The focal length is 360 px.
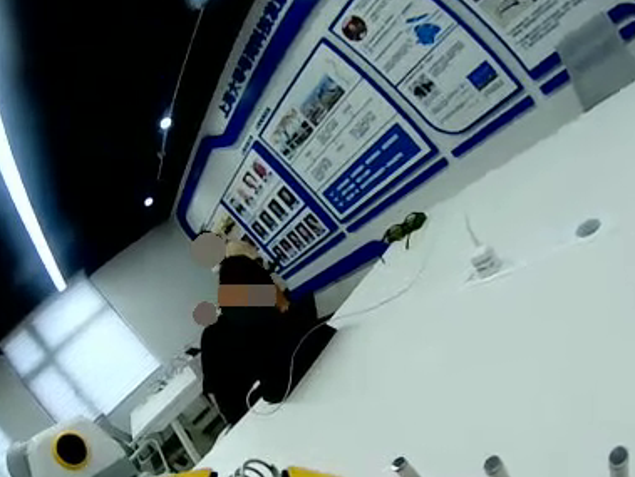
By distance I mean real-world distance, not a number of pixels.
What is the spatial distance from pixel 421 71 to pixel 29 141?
295.5cm

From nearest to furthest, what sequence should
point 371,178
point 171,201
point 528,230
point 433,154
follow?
point 528,230, point 433,154, point 371,178, point 171,201

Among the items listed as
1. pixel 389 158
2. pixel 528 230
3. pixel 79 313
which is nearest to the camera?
pixel 528 230

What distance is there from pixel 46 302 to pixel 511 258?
5.149 meters

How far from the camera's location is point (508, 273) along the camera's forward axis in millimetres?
444

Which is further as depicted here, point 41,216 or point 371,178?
point 41,216

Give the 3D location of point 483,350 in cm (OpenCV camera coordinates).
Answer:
(18.8, 11.2, 34.5)

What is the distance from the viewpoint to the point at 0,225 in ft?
7.963

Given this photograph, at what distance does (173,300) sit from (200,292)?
408mm

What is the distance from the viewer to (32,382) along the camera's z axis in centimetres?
318.2

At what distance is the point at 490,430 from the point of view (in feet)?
0.781

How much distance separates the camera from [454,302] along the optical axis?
19.58 inches

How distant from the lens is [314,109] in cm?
258.3

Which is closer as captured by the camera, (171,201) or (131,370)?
(131,370)

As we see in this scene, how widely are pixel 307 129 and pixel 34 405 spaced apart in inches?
181.65

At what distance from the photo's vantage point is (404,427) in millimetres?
324

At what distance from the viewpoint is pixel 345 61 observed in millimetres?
2191

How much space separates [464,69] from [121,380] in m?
4.869

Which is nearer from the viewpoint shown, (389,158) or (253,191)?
(389,158)

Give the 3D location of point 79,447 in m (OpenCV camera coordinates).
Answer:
(-0.152, 0.133, 0.160)

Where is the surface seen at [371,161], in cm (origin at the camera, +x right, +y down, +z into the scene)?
(41.1, -58.2, 258.8)

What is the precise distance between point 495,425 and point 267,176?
3226mm

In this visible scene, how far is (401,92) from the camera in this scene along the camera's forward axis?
83.59 inches
